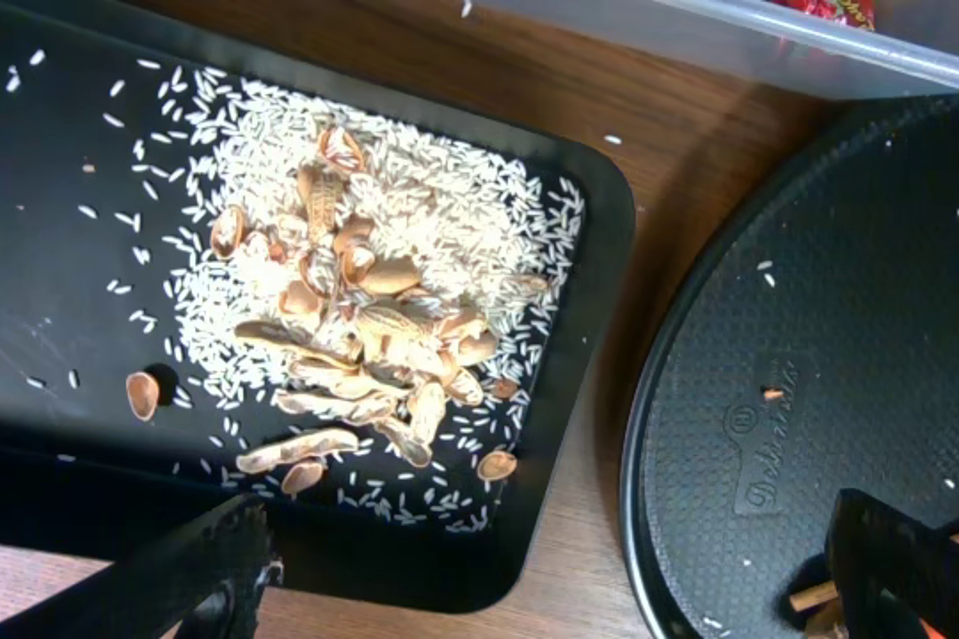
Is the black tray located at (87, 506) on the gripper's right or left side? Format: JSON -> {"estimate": "left"}
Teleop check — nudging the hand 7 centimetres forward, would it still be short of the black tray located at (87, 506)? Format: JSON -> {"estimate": true}
